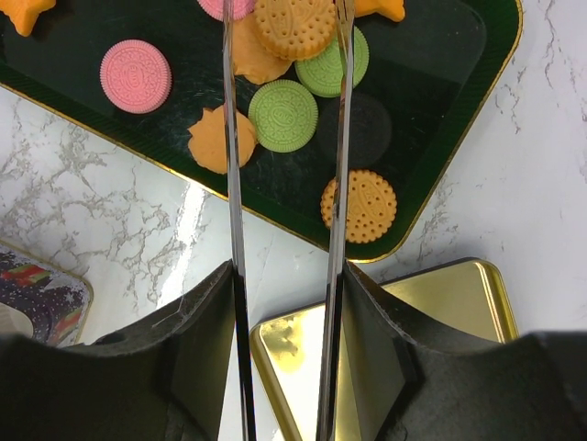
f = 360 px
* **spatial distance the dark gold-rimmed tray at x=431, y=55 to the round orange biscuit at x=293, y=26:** 8.9 centimetres.
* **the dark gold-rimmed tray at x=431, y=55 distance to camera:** 22.2 centimetres.
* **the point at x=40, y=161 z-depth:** 25.0 centimetres.
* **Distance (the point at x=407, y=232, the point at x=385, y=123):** 6.8 centimetres.
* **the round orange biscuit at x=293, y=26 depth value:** 20.0 centimetres.
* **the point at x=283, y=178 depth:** 23.8 centimetres.
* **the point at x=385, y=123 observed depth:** 21.8 centimetres.
